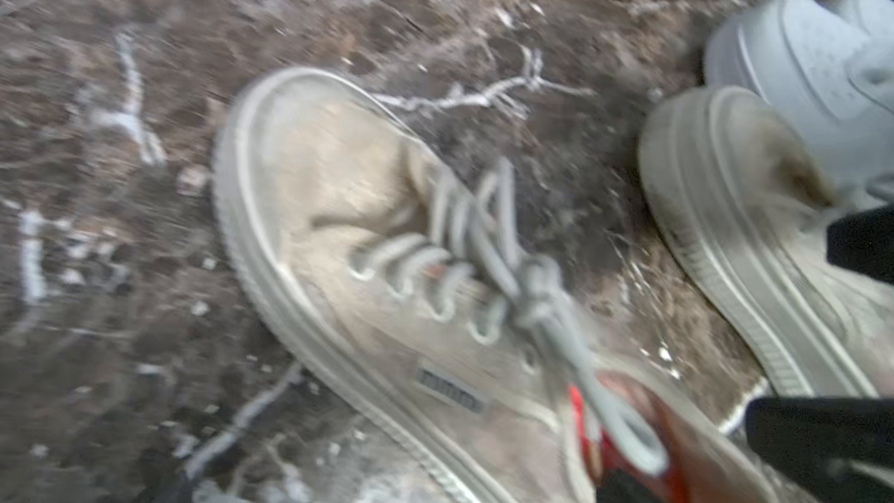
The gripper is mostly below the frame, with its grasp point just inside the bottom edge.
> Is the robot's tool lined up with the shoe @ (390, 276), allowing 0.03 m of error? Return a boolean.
true
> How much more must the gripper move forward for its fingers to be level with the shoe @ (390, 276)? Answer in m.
0.064 m
